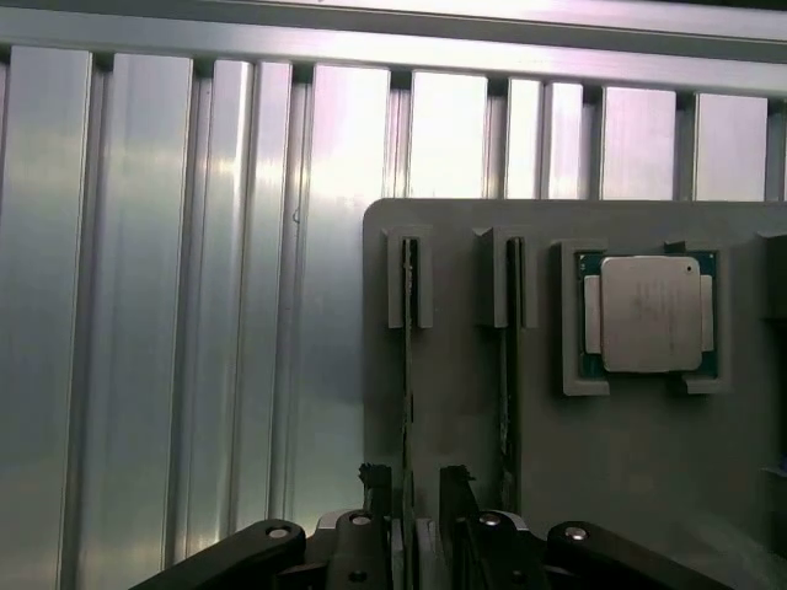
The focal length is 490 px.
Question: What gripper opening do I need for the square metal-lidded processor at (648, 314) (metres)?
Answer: about 0.037 m

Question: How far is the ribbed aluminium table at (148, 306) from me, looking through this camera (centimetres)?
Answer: about 19.1 cm

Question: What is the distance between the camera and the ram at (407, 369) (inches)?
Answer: about 6.5 in

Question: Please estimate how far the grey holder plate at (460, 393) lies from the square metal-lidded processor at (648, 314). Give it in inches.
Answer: about 3.0 in

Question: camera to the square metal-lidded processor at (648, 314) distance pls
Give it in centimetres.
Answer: about 17.6 cm

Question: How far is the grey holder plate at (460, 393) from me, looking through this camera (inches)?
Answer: about 7.3 in

